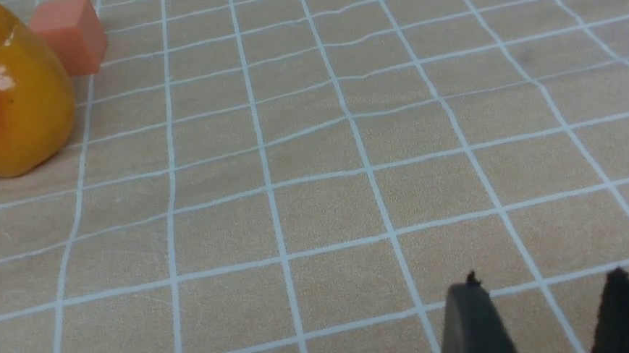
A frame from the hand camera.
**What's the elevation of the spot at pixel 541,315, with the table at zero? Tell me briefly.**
It's 0.0 cm up.

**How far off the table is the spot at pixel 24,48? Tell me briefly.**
It's 6.2 cm up.

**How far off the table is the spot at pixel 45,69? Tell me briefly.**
Its height is 4.7 cm.

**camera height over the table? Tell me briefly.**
It's 21.3 cm up.

